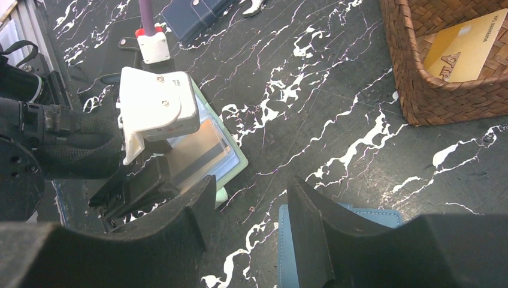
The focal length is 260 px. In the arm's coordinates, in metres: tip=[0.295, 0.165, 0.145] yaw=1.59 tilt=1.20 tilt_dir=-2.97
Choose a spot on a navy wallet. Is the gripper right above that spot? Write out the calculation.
Navy wallet: at (385, 217)
Where the gripper would land: (298, 199)
Gap right in the picture ≈ 0.077 m
Gap up in the picture ≈ -0.019 m
Picture right, in the arm's axes = (cos(yaw), sin(yaw)) = (cos(1.59), sin(1.59)) = (-0.019, 1.000)
Picture up, in the arm's axes = (-sin(yaw), cos(yaw)) = (-1.000, -0.019)
Move = gap right × picture right + gap up × picture up = 0.077 × (-0.019, 1.000) + (-0.019) × (-1.000, -0.019) = (0.018, 0.077) m
Target = tip + move = (0.295, 0.165) + (0.018, 0.077) = (0.313, 0.242) m
Distance to move = √(0.018² + 0.077²) = 0.079 m
Lined up (within 0.02 m)? 0.079 ≥ 0.02, so no
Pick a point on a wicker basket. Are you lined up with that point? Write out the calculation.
Wicker basket: at (438, 102)
Where the gripper would land: (298, 199)
Gap right in the picture ≈ 0.121 m
Gap up in the picture ≈ 0.062 m
Picture right, in the arm's axes = (cos(yaw), sin(yaw)) = (cos(1.59), sin(1.59)) = (-0.019, 1.000)
Picture up, in the arm's axes = (-sin(yaw), cos(yaw)) = (-1.000, -0.019)
Move = gap right × picture right + gap up × picture up = 0.121 × (-0.019, 1.000) + 0.062 × (-1.000, -0.019) = (-0.064, 0.120) m
Target = tip + move = (0.295, 0.165) + (-0.064, 0.120) = (0.231, 0.285) m
Distance to move = √((-0.064)² + 0.120²) = 0.136 m
Lined up (within 0.02 m)? 0.136 ≥ 0.02, so no
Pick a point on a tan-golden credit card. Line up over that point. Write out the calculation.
Tan-golden credit card: at (460, 47)
Where the gripper would land: (298, 199)
Gap right in the picture ≈ 0.154 m
Gap up in the picture ≈ 0.118 m
Picture right, in the arm's axes = (cos(yaw), sin(yaw)) = (cos(1.59), sin(1.59)) = (-0.019, 1.000)
Picture up, in the arm's axes = (-sin(yaw), cos(yaw)) = (-1.000, -0.019)
Move = gap right × picture right + gap up × picture up = 0.154 × (-0.019, 1.000) + 0.118 × (-1.000, -0.019) = (-0.121, 0.152) m
Target = tip + move = (0.295, 0.165) + (-0.121, 0.152) = (0.174, 0.317) m
Distance to move = √((-0.121)² + 0.152²) = 0.194 m
Lined up before moving (within 0.02 m)? 0.194 ≥ 0.02, so no
